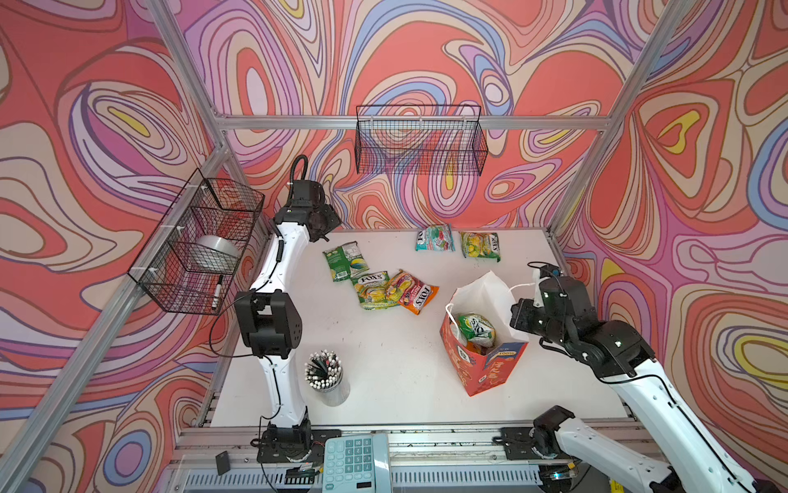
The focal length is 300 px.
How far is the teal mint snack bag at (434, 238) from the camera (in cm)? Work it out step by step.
True size ≈ 15.6 cm
Endpoints: (414, 238), (453, 238)
Apparent size = 453 − 414 = 39 px
Depth = focal length × true size / apparent size = 300 × 15.6 / 39 = 120.0 cm
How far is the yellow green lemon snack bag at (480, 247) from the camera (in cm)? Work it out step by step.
True size ≈ 14.8 cm
Endpoints: (461, 247), (500, 247)
Apparent size = 500 − 461 = 39 px
Depth = focal length × true size / apparent size = 300 × 14.8 / 39 = 113.8 cm
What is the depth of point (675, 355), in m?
0.73
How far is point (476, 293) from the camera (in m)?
0.85
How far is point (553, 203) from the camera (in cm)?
120.1
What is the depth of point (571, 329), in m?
0.49
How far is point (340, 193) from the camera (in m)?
1.14
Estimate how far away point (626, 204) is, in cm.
88.2
